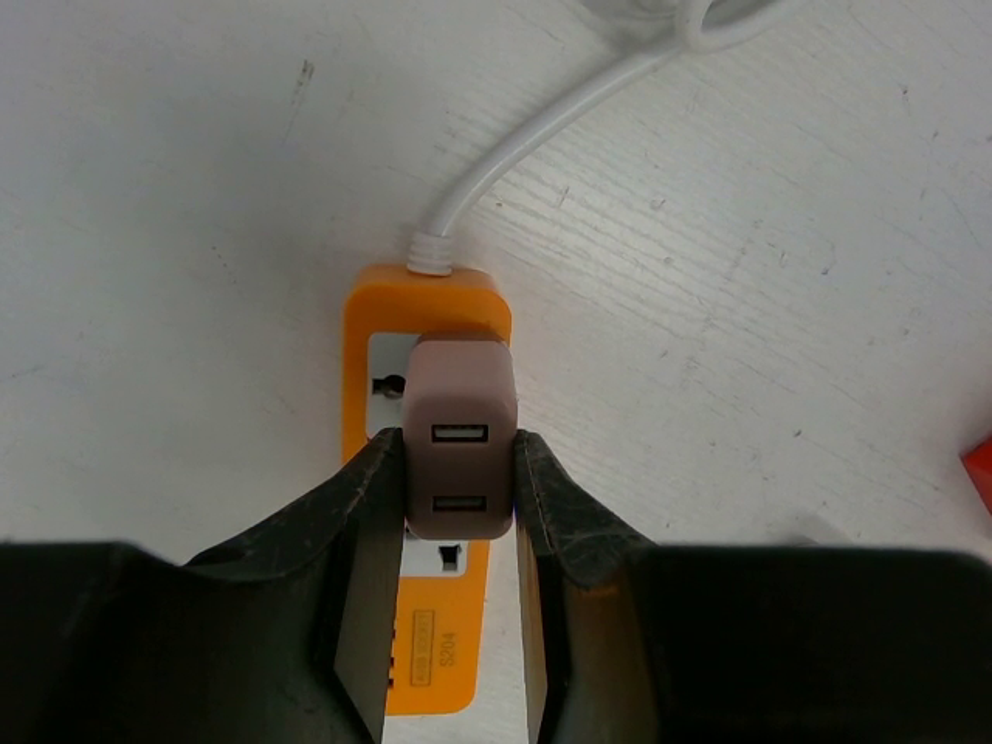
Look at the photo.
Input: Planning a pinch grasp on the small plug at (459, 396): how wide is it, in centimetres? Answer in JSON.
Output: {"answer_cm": 2.5}
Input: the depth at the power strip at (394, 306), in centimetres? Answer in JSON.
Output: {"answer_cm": 17.2}
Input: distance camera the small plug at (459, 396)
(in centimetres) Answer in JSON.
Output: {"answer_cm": 13.5}
